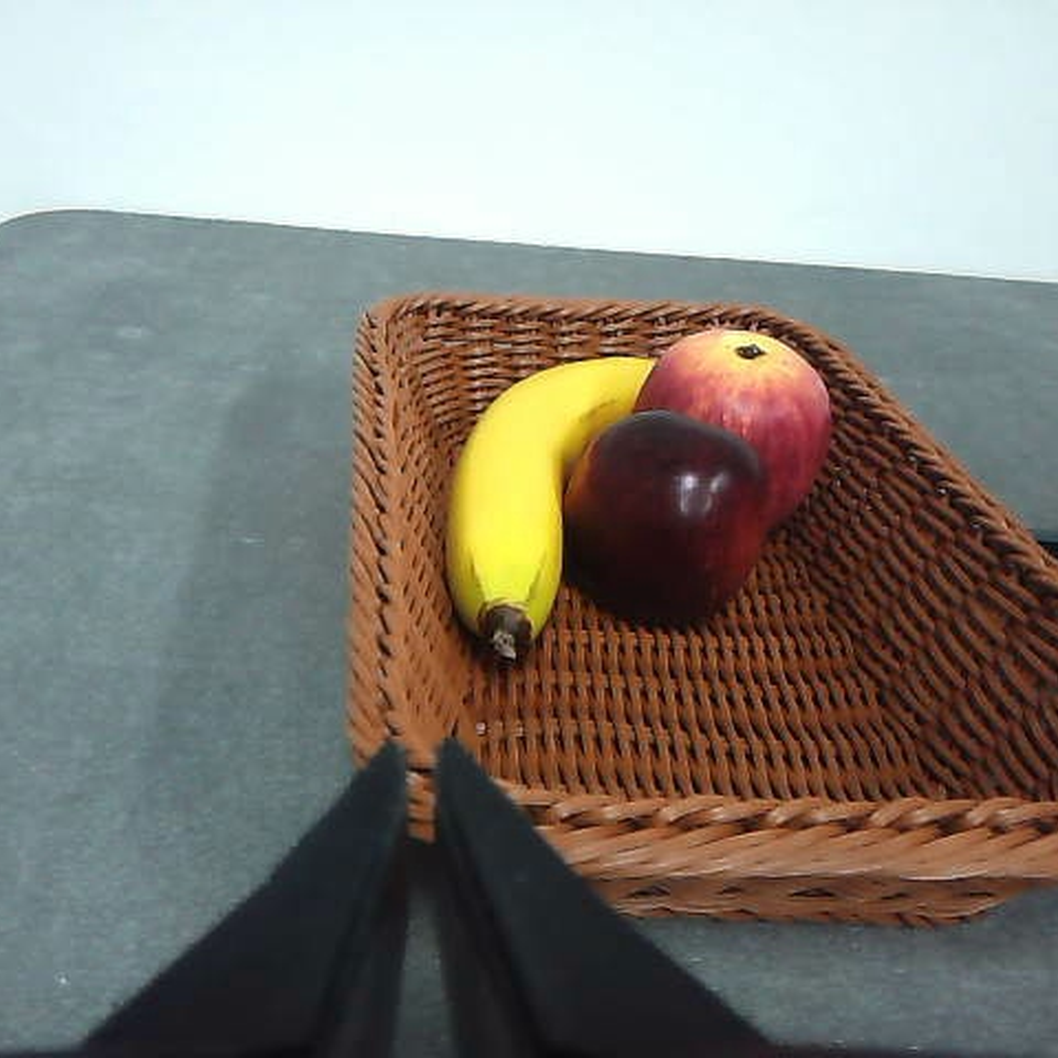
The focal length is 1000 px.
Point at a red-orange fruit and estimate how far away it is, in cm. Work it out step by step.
Location: (741, 397)
Opposite edges: (675, 341), (816, 475)
Size in pixels = √((816 - 675)² + (475 - 341)²) = 195 px
True size ≈ 6.8 cm
Distance = focal length · true size / size in pixels = 1000 · 6.8 / 195 = 34.9 cm
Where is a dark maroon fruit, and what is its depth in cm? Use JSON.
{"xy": [664, 512], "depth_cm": 30.1}
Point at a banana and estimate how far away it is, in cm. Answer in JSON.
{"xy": [516, 488], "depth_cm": 32.0}
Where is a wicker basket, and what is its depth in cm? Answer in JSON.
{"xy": [935, 686], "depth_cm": 29.2}
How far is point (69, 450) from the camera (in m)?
0.421
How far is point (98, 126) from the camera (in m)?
0.675
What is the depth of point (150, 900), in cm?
24.2
